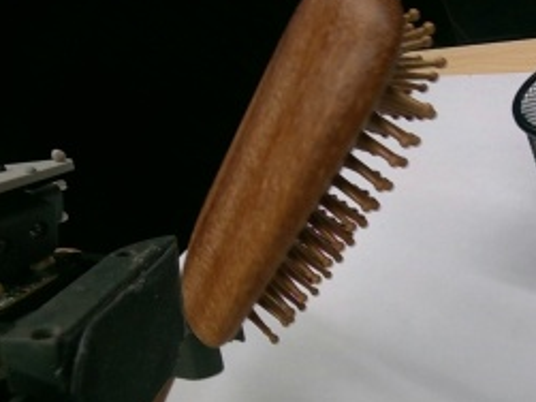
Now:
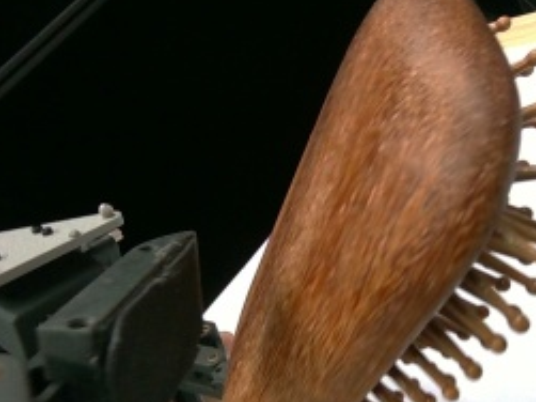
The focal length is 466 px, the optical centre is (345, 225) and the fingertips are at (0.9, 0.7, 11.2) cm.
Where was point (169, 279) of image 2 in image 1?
[146, 285]
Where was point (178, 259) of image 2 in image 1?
[156, 265]
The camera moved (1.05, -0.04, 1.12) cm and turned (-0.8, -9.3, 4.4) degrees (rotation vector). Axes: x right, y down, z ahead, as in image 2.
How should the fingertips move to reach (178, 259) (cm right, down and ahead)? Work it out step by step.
In image 1: (156, 265)
Lens distortion: small
Corrected for the turn = (156, 265) rotated by (0.8, 9.3, -4.4) degrees = (243, 267)
Disparity in x = 243 - 178 = 65 px
Pixels from centre = 243 - 345 = -102 px
Depth = (focal length × move right - pixels from centre × move ahead) / disparity = (466 × 1.05 - (-102) × 1.12) / 65 = (489.3 - (-114.24)) / 65 = 603.54 / 65 = 9.3 cm
Right of the camera = (x - centre x) × depth / focal length = (178 - 345) × 9.3 / 466 = -3.3 cm
Down from the camera = (y - centre y) × depth / focal length = (259 - 225) × 9.3 / 466 = 0.7 cm
Offset = (right, down, depth) - fingertips = (-3.3, 0.7, 9.3) - (0.9, 0.7, 11.2) = (-4.2, 0.0, -1.9) cm
Would the fingertips close on that exact spot? maybe
